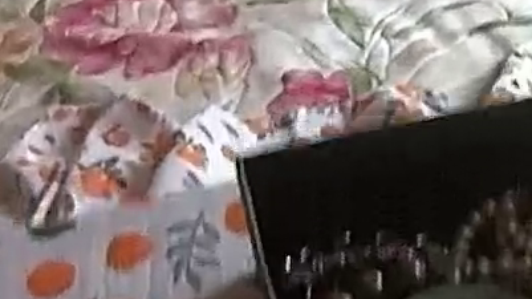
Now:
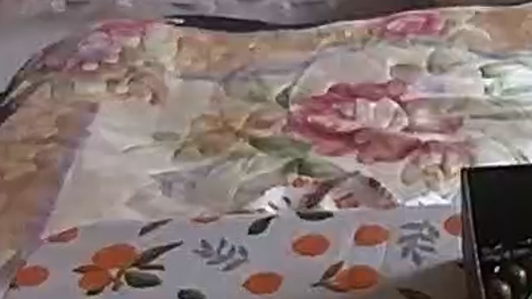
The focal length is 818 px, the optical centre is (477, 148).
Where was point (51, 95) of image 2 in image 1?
out of view
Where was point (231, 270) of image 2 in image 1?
out of view
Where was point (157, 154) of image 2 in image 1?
out of view
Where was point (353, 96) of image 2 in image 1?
out of view
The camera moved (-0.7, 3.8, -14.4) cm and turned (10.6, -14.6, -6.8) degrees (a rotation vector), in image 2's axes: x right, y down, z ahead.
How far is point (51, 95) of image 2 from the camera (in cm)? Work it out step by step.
In image 1: out of view, so can't triangulate
Estimated depth ≈ 122.9 cm
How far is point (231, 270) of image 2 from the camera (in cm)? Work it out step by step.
In image 1: out of view, so can't triangulate
Estimated depth ≈ 44.0 cm
